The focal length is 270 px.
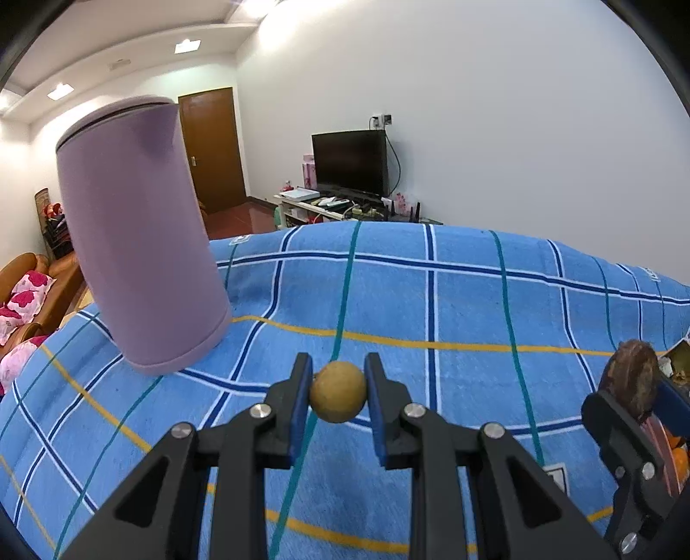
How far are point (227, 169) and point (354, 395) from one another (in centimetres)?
441.2

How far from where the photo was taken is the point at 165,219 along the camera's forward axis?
16.3cm

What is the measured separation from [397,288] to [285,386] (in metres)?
0.167

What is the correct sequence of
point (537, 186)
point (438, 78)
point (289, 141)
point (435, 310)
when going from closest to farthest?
point (435, 310) < point (537, 186) < point (438, 78) < point (289, 141)

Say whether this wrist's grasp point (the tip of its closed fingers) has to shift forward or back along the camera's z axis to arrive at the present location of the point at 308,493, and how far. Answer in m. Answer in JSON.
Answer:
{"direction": "back", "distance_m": 0.018}

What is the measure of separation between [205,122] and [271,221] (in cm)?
208.9

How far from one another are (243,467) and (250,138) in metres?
4.113

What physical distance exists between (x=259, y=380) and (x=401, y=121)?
5.537 ft

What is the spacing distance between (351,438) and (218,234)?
322.2 centimetres

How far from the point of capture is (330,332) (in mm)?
229

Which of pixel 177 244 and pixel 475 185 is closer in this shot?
pixel 177 244

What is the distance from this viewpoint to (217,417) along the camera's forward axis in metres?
0.160

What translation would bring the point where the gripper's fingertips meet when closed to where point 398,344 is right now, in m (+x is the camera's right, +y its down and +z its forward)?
(0.051, 0.007, 0.083)

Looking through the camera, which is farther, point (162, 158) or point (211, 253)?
point (211, 253)

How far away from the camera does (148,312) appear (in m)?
0.173

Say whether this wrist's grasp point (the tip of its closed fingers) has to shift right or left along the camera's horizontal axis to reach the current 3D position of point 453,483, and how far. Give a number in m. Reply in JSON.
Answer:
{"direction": "right", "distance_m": 0.028}

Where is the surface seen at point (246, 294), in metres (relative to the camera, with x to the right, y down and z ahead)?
(-0.101, -0.001, 0.283)

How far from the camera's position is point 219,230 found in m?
3.030

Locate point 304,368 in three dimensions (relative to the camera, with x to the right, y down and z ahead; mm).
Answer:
(-14, 31, 107)

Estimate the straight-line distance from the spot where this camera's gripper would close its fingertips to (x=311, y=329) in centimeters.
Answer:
10.7

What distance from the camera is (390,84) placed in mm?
1250

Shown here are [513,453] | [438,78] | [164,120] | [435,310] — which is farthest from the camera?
[438,78]

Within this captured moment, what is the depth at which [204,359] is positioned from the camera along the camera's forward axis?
212mm

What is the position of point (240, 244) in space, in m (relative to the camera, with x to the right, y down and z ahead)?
(-0.123, -0.065, 0.317)

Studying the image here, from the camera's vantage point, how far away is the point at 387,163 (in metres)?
1.577

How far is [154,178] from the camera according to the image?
143 mm

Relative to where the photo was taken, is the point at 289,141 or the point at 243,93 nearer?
the point at 289,141
